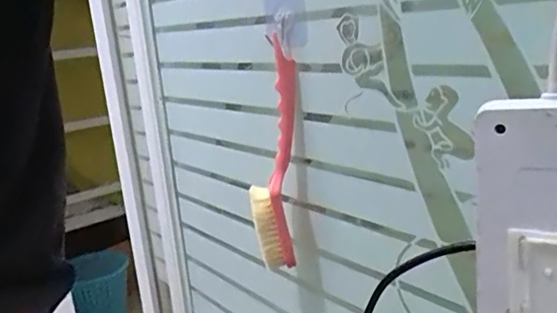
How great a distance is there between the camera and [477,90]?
0.34 metres

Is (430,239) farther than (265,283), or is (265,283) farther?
(265,283)

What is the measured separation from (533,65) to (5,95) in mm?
279

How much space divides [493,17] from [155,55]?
45.5cm

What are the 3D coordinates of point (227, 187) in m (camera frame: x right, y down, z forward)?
(-0.058, 0.036, 0.619)

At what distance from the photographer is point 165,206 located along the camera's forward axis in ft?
2.46

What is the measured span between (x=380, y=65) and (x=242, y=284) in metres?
0.34

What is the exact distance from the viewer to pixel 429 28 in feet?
1.17

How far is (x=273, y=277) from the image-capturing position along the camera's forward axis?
0.57 m

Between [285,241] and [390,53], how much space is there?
7.92 inches

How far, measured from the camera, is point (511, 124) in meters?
0.28

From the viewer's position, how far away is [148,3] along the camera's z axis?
0.66 metres

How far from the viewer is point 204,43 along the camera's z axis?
58.8 cm

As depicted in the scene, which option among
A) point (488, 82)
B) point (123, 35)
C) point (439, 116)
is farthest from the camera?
point (123, 35)

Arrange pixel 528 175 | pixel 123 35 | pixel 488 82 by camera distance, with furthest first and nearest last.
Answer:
pixel 123 35 > pixel 488 82 > pixel 528 175

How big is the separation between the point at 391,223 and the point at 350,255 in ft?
0.22

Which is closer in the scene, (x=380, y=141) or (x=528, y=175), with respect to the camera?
(x=528, y=175)

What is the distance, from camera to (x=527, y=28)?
305 millimetres

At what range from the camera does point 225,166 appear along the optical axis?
0.61 meters

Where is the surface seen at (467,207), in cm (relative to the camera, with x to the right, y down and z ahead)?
(12.9, 3.5, 36.6)

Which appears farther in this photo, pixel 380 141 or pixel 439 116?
pixel 380 141

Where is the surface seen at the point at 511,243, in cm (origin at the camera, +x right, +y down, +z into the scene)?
(12.4, 4.6, 28.5)

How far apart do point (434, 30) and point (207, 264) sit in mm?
444
